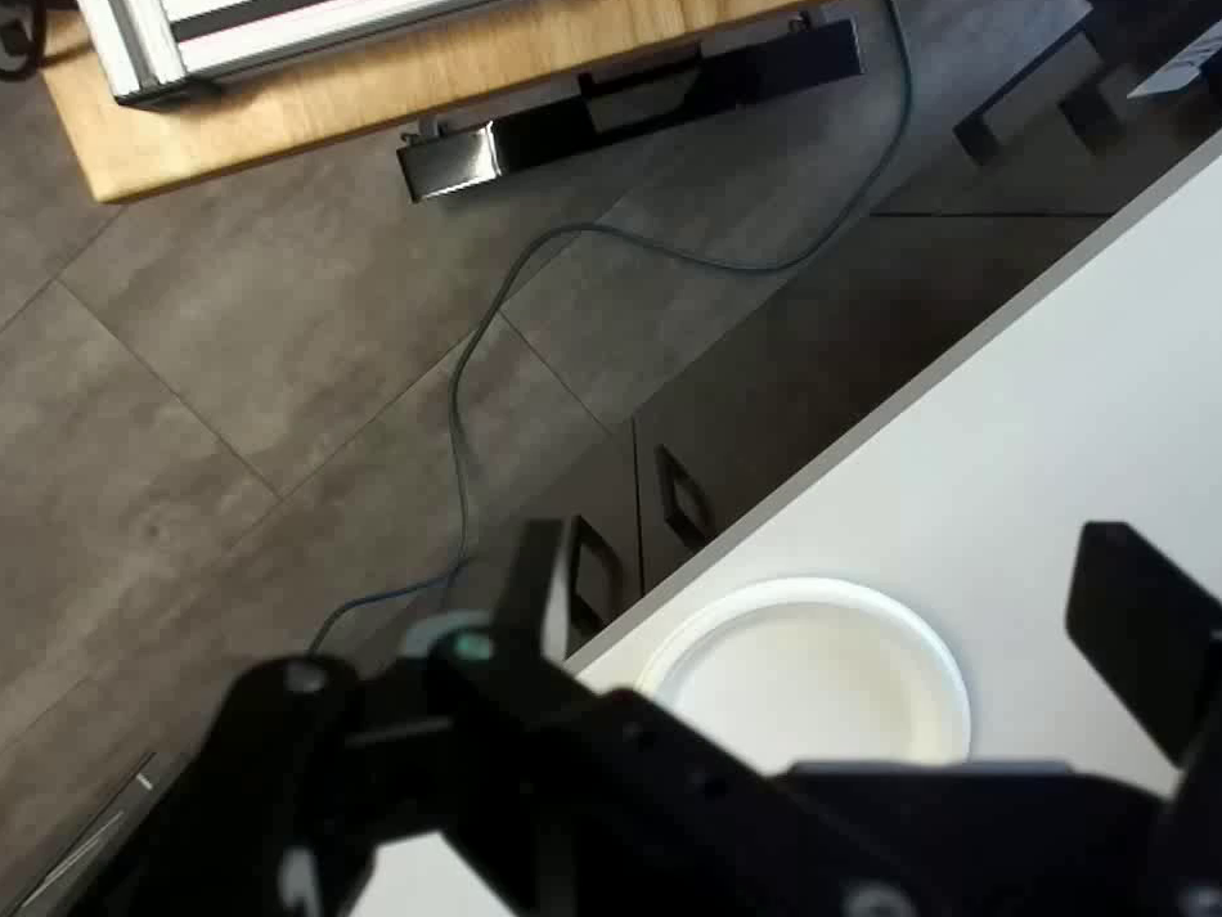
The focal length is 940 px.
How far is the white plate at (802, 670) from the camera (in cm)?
60.0
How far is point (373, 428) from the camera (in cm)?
149.7
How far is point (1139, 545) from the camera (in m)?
0.145
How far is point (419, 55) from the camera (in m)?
0.559
